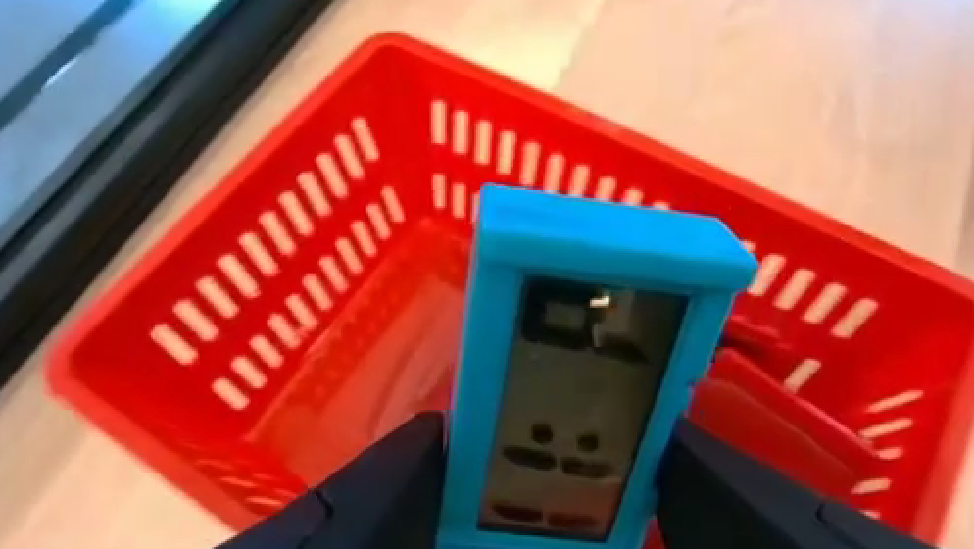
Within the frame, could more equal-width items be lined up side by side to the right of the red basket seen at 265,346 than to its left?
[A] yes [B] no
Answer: [A] yes
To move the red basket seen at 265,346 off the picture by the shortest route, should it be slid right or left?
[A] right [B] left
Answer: [B] left
